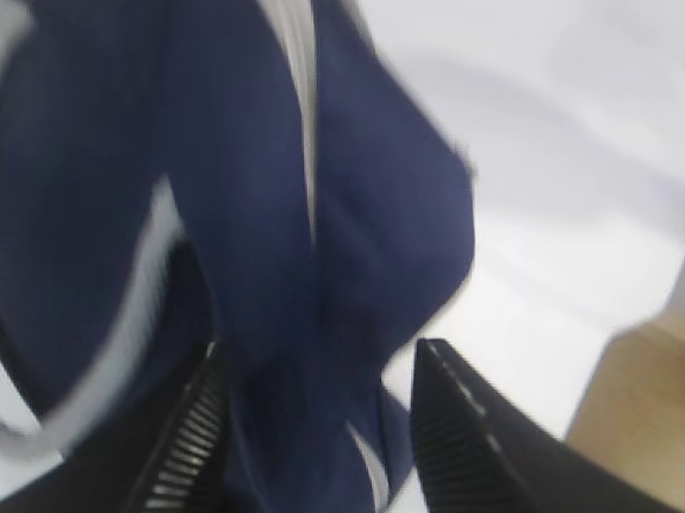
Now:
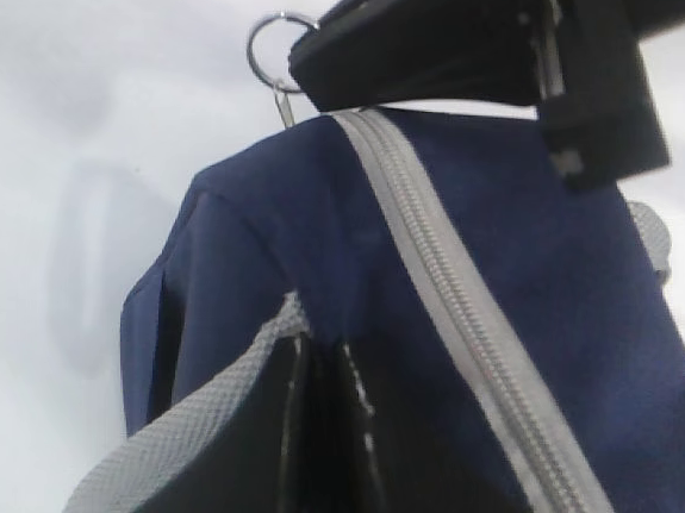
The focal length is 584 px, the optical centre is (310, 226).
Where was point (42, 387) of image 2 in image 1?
out of view
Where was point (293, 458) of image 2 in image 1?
on the gripper
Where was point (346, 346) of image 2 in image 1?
moved
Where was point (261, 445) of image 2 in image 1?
on the gripper
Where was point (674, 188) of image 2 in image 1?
[583, 179]
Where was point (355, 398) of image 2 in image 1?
on the gripper
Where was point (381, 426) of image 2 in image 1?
on the gripper
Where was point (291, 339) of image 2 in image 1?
moved
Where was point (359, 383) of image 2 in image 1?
on the gripper
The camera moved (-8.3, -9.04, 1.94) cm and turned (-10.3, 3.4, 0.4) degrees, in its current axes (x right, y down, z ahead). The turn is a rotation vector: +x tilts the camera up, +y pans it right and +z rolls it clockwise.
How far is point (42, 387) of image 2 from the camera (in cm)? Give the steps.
In image 1: out of view, so can't triangulate
Depth ≈ 29.6 cm
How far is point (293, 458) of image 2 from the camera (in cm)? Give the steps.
In image 1: it moves with the camera, so can't triangulate
Depth ≈ 8.0 cm
